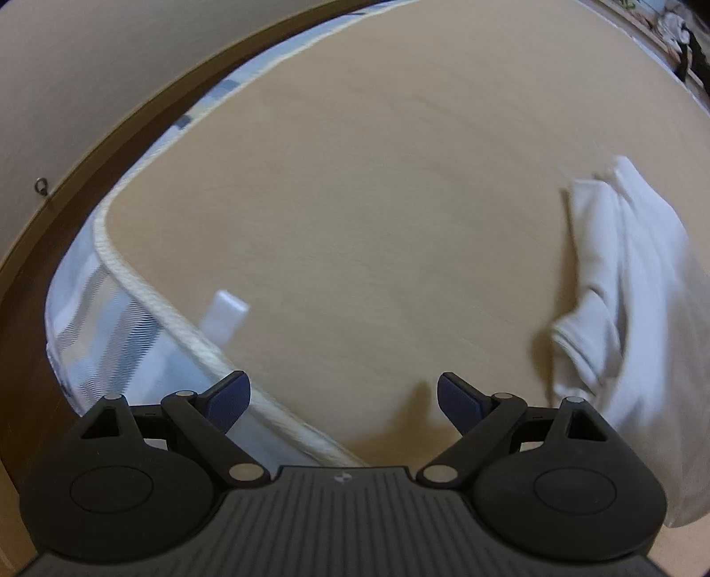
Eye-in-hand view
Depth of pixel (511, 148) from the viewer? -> 23.3 centimeters.
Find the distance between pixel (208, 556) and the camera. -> Pixel (208, 556) sits about 3.6 centimeters away.
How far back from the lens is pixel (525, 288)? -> The depth is 19.1 centimeters.
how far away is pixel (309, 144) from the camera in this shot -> 22.3 centimeters, roughly.
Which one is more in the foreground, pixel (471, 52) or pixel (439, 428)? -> That's pixel (439, 428).
